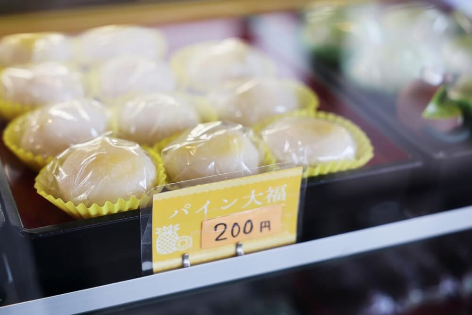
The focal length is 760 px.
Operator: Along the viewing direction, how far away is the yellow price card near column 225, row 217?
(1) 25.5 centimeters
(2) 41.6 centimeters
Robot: 2
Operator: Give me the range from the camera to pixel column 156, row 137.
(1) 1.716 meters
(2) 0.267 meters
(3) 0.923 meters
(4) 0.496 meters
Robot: 4
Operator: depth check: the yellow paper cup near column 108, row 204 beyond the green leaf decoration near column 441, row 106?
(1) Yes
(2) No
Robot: 2
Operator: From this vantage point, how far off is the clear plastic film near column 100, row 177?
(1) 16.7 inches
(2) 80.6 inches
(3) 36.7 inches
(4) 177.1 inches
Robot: 1
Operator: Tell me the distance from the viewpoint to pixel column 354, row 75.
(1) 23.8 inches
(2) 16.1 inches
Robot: 1
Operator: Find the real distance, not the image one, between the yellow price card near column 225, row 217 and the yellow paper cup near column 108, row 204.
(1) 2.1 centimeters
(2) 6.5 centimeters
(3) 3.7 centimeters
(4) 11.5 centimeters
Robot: 2
